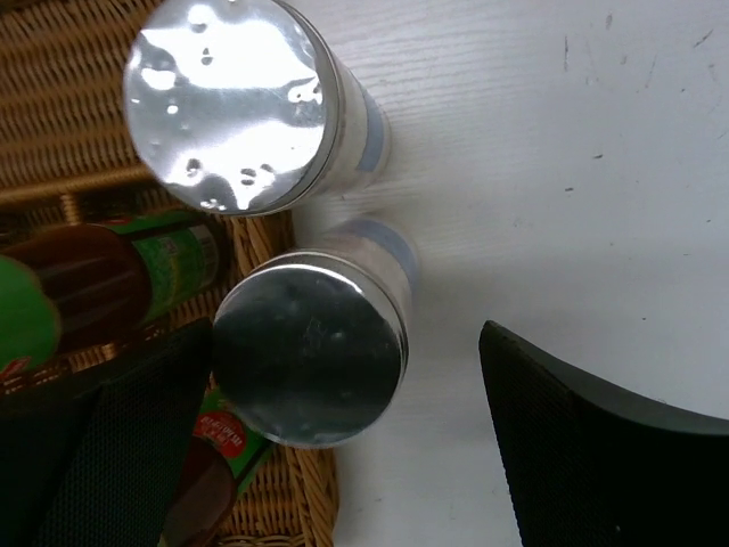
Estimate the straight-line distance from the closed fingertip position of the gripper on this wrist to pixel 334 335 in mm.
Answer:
25

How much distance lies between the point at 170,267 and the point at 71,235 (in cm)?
4.4

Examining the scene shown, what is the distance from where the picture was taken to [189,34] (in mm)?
112

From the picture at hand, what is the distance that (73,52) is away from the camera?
26.2 cm

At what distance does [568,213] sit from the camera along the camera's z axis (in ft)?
0.809

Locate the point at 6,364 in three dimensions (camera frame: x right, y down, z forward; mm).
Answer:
(-114, 27, 140)

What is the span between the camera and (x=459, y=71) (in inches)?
9.40

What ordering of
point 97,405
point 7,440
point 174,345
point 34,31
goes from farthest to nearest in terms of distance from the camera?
point 34,31
point 174,345
point 97,405
point 7,440

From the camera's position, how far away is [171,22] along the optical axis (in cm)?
11.2

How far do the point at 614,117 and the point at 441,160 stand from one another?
0.092m

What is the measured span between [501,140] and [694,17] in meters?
0.105

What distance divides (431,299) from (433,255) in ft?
0.087

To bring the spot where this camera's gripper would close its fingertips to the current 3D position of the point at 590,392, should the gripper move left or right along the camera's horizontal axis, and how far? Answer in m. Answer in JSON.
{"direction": "right", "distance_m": 0.051}

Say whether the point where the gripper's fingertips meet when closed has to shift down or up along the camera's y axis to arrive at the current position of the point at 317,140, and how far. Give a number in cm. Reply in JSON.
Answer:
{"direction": "up", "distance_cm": 5.2}

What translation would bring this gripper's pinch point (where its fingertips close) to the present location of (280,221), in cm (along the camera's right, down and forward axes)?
(-4.0, -4.8, 9.4)

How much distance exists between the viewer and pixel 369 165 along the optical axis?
0.195 meters

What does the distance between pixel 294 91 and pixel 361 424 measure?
92 millimetres

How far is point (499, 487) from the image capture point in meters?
0.290

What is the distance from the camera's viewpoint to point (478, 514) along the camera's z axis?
0.298 m

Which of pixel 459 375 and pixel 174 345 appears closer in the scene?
pixel 174 345

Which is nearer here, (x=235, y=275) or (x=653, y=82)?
(x=653, y=82)

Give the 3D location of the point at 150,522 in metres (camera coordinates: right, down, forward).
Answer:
(-0.051, 0.058, 0.105)

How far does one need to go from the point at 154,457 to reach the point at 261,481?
8.97 inches

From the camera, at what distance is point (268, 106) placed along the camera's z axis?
112 millimetres

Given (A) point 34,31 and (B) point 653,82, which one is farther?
(A) point 34,31

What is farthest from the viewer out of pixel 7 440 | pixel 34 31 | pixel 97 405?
pixel 34 31

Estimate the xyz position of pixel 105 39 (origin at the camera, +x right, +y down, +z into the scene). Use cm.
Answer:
(-15.1, -14.0, 25.7)
